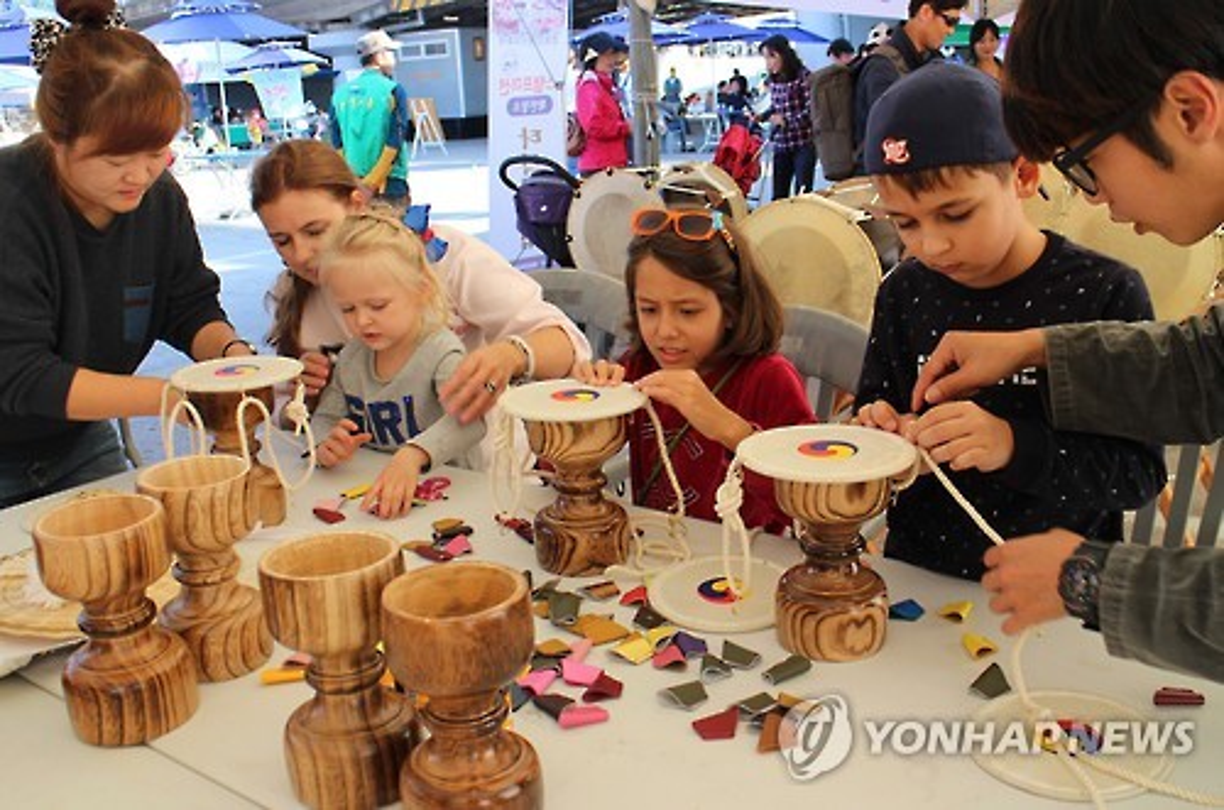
How far apart, point to point, are the sunglasses on head at x=681, y=223 and the wristwatch at x=1083, y=583? In meters, please. Answer in JSON.
Answer:
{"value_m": 0.83}
length the wristwatch please
In meters, please. Answer in JSON.
Answer:
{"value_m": 0.07}
Out of the wristwatch and the sunglasses on head, which is closer in? Answer in JSON.
Answer:
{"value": "wristwatch"}
